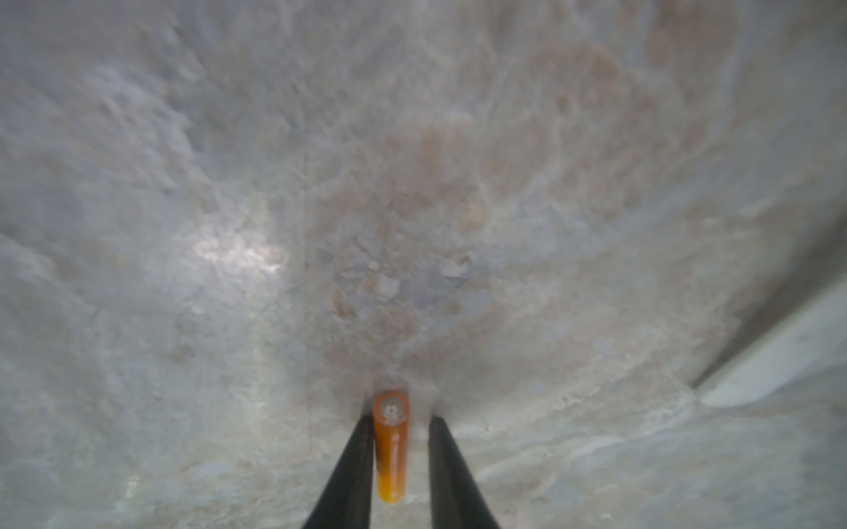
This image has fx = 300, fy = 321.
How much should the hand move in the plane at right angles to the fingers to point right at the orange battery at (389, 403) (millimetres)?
Left 2mm, up 14mm
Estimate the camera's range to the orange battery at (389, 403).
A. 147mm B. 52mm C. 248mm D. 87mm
D. 87mm
